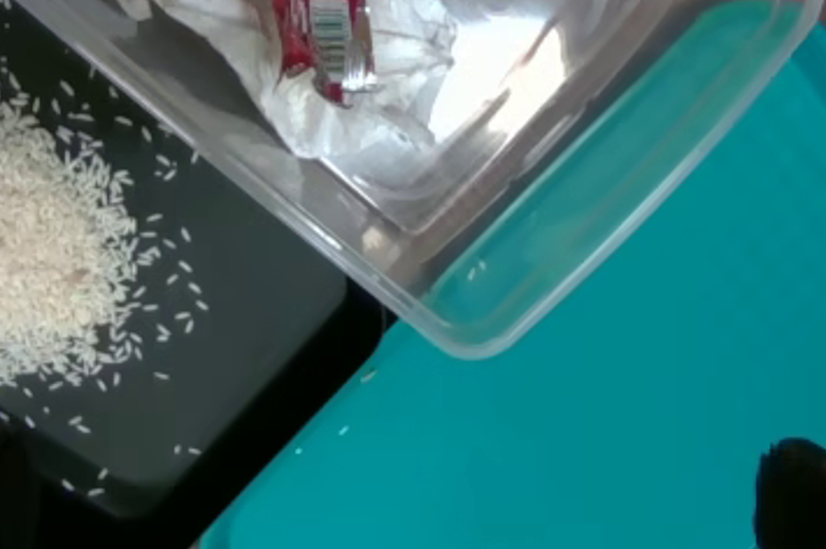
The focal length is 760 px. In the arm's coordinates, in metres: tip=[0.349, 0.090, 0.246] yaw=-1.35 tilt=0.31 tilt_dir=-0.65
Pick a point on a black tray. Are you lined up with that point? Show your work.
Black tray: pixel (261, 371)
Where the gripper would land: (270, 143)
Offset right in the picture ≈ -0.006 m
Offset up in the picture ≈ -0.115 m
Picture right, in the arm's axes = (cos(yaw), sin(yaw)) = (cos(-1.35), sin(-1.35)) = (0.219, -0.976)
Picture up, in the arm's axes = (-sin(yaw), cos(yaw)) = (0.976, 0.219)
Move = offset right × picture right + offset up × picture up = -0.006 × (0.219, -0.976) + (-0.115) × (0.976, 0.219) = (-0.114, -0.019) m
Target = tip + move = (0.349, 0.090) + (-0.114, -0.019) = (0.235, 0.071) m
Length of the move = √((-0.114)² + (-0.019)²) = 0.116 m
Lined up (within 0.02 m)? 0.116 ≥ 0.02, so no
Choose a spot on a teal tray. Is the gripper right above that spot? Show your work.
Teal tray: pixel (515, 485)
Where the gripper would land: (270, 143)
Offset right in the picture ≈ 0.127 m
Offset up in the picture ≈ -0.199 m
Picture right, in the arm's axes = (cos(yaw), sin(yaw)) = (cos(-1.35), sin(-1.35)) = (0.219, -0.976)
Picture up, in the arm's axes = (-sin(yaw), cos(yaw)) = (0.976, 0.219)
Move = offset right × picture right + offset up × picture up = 0.127 × (0.219, -0.976) + (-0.199) × (0.976, 0.219) = (-0.166, -0.168) m
Target = tip + move = (0.349, 0.090) + (-0.166, -0.168) = (0.183, -0.078) m
Length of the move = √((-0.166)² + (-0.168)²) = 0.236 m
Lined up (within 0.02 m)? 0.236 ≥ 0.02, so no
